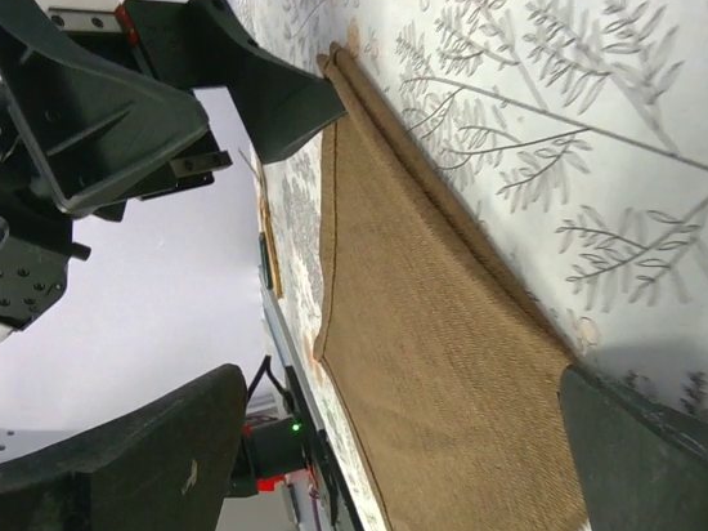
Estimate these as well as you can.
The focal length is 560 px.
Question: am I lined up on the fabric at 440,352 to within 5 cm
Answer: no

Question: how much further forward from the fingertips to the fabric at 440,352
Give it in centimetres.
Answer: Approx. 4.9 cm.

